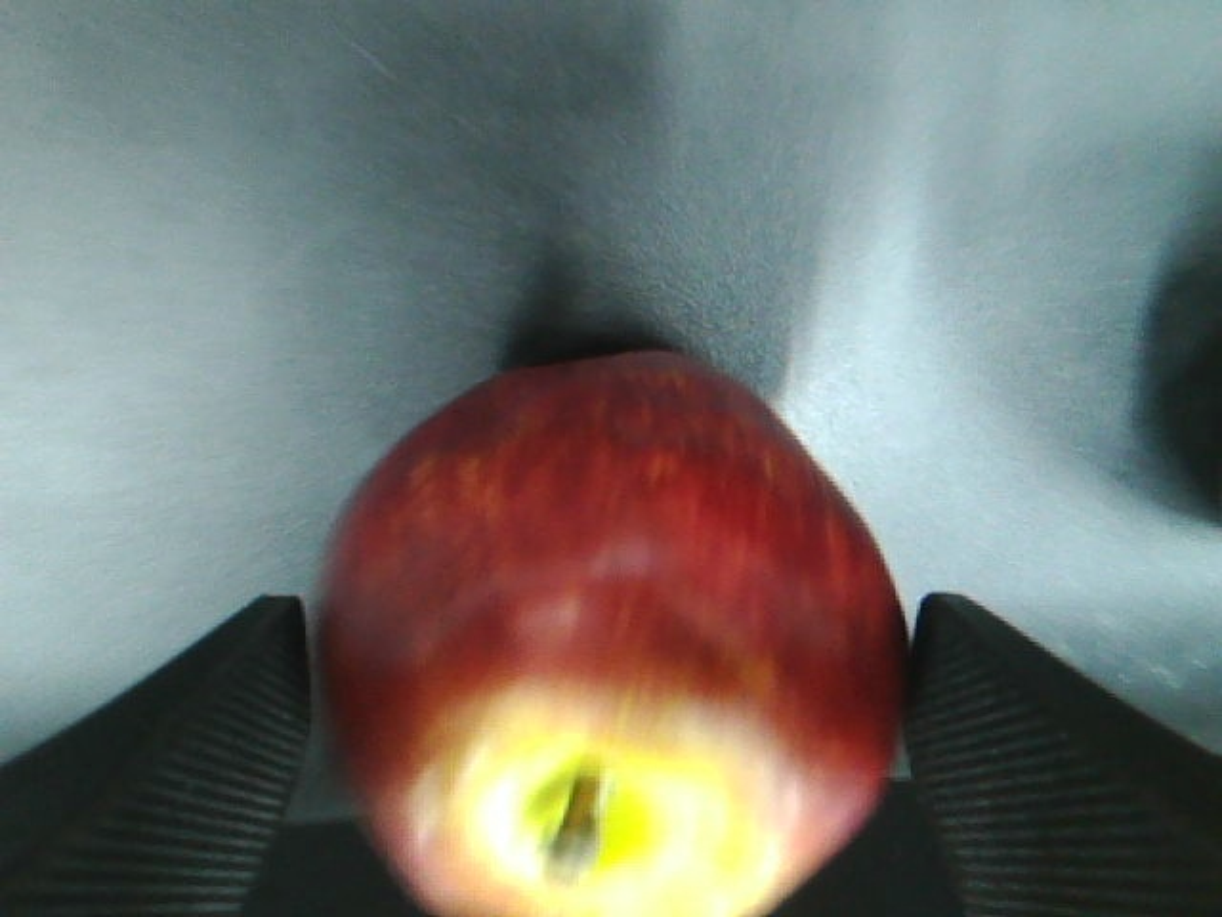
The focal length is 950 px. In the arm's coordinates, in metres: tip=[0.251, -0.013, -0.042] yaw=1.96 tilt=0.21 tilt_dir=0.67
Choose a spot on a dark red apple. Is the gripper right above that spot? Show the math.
Dark red apple: at (611, 633)
Going straight down, the gripper lands at: (609, 668)
Offset right in the image ≈ -0.001 m
Offset up in the image ≈ 0.022 m
Image right, in the arm's axes = (cos(yaw), sin(yaw)) = (cos(1.96), sin(1.96)) = (-0.379, 0.925)
Image up, in the arm's axes = (-sin(yaw), cos(yaw)) = (-0.925, -0.379)
Move = offset right × image right + offset up × image up = -0.001 × (-0.379, 0.925) + 0.022 × (-0.925, -0.379) = (-0.020, -0.009) m
Target = tip + move = (0.251, -0.013) + (-0.020, -0.009) = (0.231, -0.022) m
Distance to move = √((-0.020)² + (-0.009)²) = 0.022 m
Lined up (within 0.02 m)? 0.022 ≥ 0.02, so no
